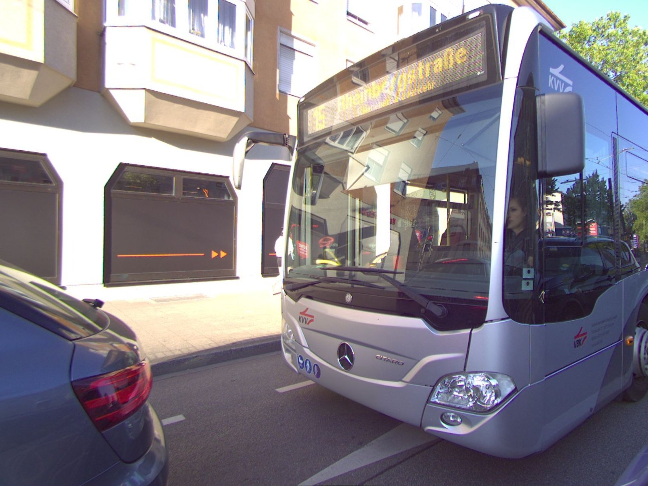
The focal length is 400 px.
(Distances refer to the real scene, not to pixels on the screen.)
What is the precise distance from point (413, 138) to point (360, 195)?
5.74 ft

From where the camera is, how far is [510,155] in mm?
2207

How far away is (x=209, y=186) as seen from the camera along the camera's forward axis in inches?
435

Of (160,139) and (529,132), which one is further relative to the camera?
(160,139)

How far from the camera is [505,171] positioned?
222 cm

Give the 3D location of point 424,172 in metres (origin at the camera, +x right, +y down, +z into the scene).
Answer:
(0.74, -0.50, 2.91)

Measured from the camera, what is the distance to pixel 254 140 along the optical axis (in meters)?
3.96

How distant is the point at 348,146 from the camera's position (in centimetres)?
347

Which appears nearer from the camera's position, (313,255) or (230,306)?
(313,255)

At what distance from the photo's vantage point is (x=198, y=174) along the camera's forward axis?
954 centimetres

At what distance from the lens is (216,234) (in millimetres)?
9862

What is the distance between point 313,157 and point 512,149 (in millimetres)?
2207

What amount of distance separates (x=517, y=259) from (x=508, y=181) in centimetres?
51

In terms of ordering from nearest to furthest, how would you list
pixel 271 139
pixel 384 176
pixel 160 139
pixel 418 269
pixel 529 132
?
pixel 529 132
pixel 418 269
pixel 384 176
pixel 271 139
pixel 160 139

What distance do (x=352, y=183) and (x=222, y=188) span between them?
24.9 feet

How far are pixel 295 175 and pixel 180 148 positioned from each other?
6095 millimetres

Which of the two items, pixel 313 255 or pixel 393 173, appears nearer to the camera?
pixel 393 173

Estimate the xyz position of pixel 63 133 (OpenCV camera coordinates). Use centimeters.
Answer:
(-491, -199, 778)

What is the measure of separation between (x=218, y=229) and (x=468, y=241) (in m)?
8.17

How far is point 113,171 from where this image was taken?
844 cm

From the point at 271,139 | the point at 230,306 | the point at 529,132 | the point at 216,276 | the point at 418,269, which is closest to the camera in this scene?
the point at 529,132

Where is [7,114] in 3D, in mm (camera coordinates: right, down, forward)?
(-5553, -2178, 7290)

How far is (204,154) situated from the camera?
955 cm
